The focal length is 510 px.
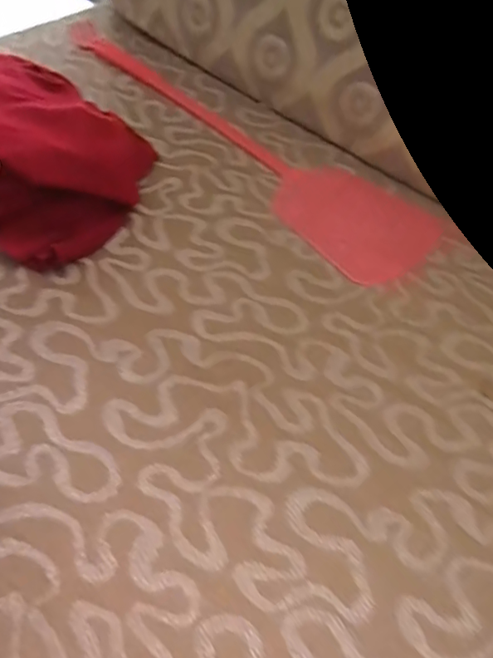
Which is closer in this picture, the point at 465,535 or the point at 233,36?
the point at 465,535

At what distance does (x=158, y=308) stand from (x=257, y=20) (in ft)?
1.145

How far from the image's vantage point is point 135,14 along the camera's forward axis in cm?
67.3

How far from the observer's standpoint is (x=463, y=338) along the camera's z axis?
438 mm

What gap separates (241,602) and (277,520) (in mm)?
54

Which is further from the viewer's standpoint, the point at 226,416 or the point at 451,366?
the point at 451,366

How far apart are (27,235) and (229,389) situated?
0.240 m

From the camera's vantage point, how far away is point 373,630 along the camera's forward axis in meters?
0.305

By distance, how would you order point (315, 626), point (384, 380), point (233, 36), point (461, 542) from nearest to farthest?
point (315, 626) → point (461, 542) → point (384, 380) → point (233, 36)

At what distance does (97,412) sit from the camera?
36.9 centimetres

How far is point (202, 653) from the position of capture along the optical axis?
0.956 ft

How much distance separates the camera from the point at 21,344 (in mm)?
403

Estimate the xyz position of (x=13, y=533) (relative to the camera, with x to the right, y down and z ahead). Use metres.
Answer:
(-0.147, 0.129, 0.322)

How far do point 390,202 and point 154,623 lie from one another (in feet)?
1.487

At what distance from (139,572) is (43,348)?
0.613 ft

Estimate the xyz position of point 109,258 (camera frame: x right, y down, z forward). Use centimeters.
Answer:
(-12.6, -6.5, 47.2)

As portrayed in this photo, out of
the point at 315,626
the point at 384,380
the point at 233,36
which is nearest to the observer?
the point at 315,626

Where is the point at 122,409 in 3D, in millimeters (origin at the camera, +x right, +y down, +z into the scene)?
(-90, 58, 372)

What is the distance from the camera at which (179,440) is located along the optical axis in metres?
0.363

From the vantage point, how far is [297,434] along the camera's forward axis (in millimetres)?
376

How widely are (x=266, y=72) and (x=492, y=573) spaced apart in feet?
1.769

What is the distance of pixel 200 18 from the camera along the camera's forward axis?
0.590m

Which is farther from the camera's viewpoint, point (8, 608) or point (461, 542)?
point (461, 542)
